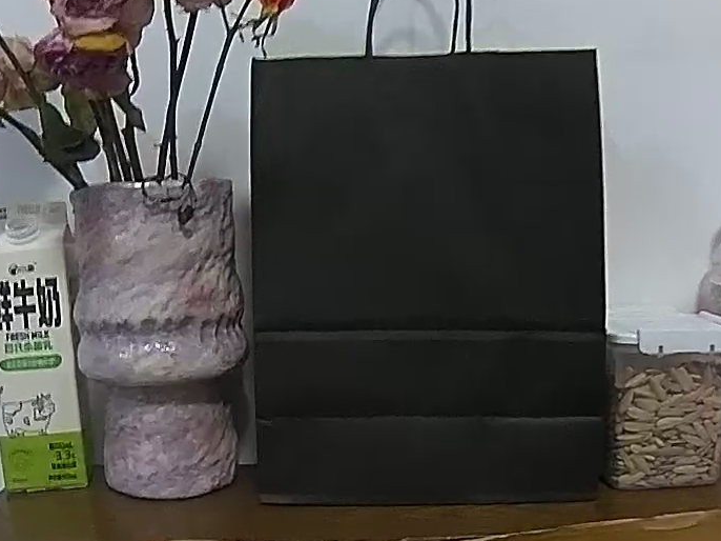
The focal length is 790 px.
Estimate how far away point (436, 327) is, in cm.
55.4
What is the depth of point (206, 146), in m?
0.65
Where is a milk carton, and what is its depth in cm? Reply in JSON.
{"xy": [22, 253], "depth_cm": 59.3}
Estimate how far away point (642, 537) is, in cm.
33.9
